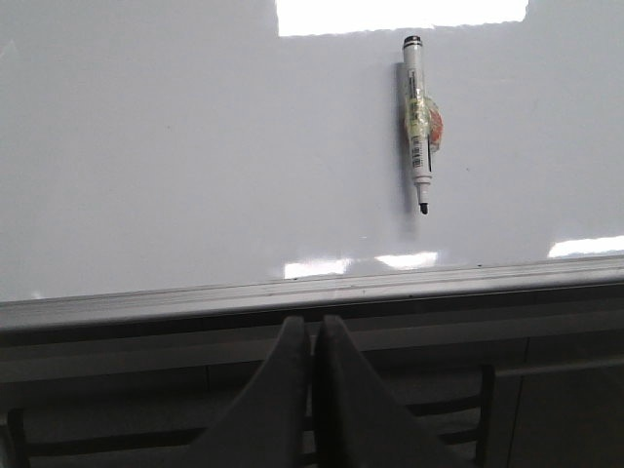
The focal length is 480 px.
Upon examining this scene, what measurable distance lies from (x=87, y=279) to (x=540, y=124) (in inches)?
13.98

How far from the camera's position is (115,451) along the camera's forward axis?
1.290 feet

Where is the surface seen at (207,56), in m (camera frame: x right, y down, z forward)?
(-0.079, -0.119, 0.362)

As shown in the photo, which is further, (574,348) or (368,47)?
(574,348)

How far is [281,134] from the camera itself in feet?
1.174

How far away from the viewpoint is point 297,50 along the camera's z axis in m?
0.371

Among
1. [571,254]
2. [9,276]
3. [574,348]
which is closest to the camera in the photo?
[9,276]

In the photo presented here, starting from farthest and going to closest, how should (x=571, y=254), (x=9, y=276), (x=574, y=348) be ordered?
(x=574, y=348)
(x=571, y=254)
(x=9, y=276)

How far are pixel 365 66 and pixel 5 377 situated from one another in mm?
356

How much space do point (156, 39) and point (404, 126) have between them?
0.197 metres

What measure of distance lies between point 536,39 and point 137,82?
1.036 ft

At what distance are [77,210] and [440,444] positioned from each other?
0.321 meters

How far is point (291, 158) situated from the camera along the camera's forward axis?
0.355 m

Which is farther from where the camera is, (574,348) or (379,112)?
(574,348)

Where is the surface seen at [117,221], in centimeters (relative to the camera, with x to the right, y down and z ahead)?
(-13.5, 0.5, 33.4)

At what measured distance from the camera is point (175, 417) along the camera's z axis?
391 millimetres

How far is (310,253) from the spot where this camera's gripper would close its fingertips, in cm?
22.9

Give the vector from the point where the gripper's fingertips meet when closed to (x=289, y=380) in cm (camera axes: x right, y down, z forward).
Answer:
(-0.4, -0.4, -3.3)

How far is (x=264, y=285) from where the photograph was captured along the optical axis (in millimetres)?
337

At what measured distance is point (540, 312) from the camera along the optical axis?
0.381m

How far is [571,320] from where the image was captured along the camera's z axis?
0.397m

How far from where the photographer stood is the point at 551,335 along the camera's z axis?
0.416 meters

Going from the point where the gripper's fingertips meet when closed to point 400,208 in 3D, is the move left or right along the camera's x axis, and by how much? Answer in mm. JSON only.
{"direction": "right", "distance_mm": 66}

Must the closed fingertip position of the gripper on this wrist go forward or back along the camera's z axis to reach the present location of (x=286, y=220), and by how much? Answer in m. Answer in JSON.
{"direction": "forward", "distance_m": 0.231}

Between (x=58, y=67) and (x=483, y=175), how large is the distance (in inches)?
12.70

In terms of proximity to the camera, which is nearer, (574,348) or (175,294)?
(175,294)

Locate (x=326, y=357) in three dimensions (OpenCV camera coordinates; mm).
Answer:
(3, 27, 93)
